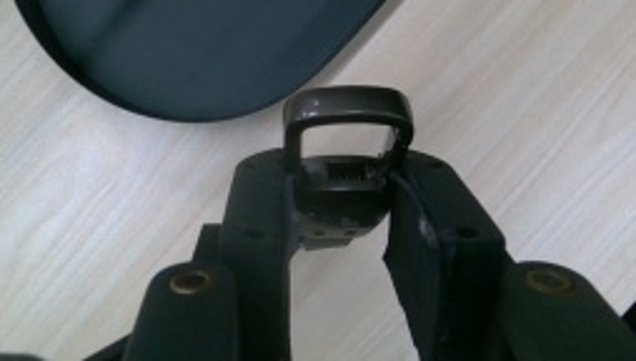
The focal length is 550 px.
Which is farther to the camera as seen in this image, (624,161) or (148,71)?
(624,161)

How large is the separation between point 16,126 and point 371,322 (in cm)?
19.0

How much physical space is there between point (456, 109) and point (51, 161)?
0.624 ft

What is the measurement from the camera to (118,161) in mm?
245

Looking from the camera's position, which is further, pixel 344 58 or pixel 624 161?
pixel 624 161

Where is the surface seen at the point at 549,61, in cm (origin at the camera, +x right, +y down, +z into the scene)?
(11.0, -5.7, 26.3)

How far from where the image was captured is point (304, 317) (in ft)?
0.866

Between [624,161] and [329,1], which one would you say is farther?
[624,161]

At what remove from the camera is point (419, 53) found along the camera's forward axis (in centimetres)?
25.6

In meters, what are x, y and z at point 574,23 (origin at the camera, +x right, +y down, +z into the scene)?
(0.122, -0.075, 0.263)

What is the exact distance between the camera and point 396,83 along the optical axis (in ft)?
0.840

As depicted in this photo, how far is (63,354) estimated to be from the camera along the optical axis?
0.829ft

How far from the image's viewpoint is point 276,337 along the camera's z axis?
77 mm

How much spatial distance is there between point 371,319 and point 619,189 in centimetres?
13.7

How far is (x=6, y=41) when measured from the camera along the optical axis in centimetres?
23.3

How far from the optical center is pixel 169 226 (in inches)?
9.90

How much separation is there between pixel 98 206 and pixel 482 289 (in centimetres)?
20.9
